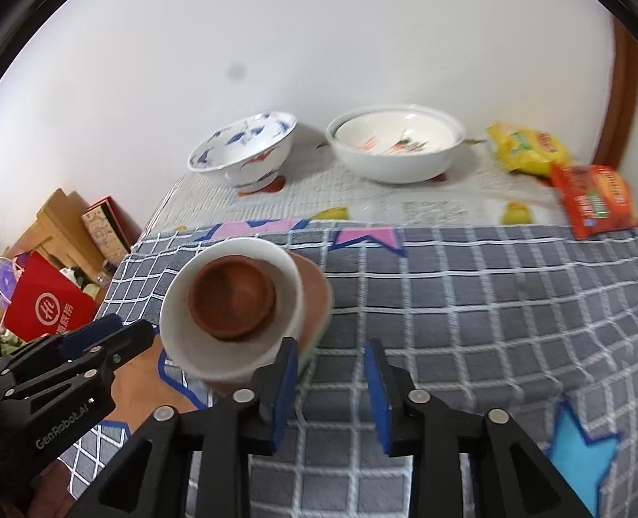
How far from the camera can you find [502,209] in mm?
280

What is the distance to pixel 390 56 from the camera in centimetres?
33.7

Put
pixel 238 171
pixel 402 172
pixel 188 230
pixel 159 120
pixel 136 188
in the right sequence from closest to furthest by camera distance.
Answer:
1. pixel 402 172
2. pixel 238 171
3. pixel 188 230
4. pixel 159 120
5. pixel 136 188

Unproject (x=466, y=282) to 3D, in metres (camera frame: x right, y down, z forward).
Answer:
(0.145, 0.021, 0.234)

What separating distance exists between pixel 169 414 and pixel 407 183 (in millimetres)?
363

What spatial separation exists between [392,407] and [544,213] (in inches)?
14.25

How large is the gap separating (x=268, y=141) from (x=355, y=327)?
1.208ft

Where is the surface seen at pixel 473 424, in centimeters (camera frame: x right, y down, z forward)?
(4.6, 4.9, 5.9)

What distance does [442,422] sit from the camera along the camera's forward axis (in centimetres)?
5.8

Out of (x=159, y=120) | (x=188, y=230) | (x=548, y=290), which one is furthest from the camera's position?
(x=159, y=120)

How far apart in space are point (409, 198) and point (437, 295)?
139 millimetres

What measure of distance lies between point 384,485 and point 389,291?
17.4 cm

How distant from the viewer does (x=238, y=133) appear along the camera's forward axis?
440mm

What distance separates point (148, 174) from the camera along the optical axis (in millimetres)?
541

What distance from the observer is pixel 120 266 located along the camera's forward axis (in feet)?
1.197

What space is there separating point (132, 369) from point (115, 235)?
57.9 cm

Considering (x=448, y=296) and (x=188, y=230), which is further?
(x=188, y=230)

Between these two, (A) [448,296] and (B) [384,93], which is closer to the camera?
(A) [448,296]

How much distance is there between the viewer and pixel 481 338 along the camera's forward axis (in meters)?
0.197

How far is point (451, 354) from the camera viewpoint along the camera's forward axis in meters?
0.196

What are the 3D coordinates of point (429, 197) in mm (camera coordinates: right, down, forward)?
(139, -80, 314)

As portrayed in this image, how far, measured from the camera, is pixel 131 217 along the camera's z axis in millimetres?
649

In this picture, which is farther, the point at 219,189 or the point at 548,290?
the point at 219,189
